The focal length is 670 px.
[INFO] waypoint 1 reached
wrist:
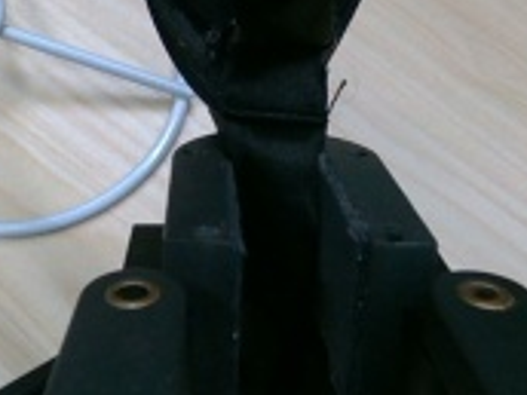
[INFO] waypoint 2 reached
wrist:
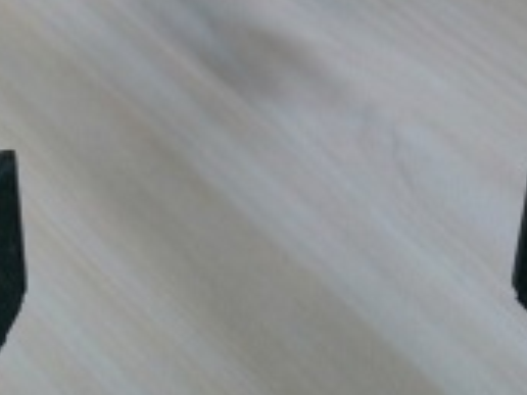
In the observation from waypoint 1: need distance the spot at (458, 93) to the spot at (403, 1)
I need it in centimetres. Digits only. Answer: 4.7
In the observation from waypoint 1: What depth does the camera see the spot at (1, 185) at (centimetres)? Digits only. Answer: 23.2
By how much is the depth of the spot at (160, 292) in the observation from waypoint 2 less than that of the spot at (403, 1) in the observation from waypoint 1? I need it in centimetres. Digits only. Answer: 3.9
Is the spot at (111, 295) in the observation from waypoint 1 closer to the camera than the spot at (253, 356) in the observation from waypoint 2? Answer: yes
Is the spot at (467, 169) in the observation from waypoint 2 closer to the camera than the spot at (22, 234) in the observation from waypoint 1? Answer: no
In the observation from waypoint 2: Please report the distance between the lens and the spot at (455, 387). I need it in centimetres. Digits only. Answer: 24.7
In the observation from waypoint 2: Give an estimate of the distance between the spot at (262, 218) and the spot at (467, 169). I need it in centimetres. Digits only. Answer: 8.3
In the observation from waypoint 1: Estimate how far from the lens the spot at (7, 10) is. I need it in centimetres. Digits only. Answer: 25.6
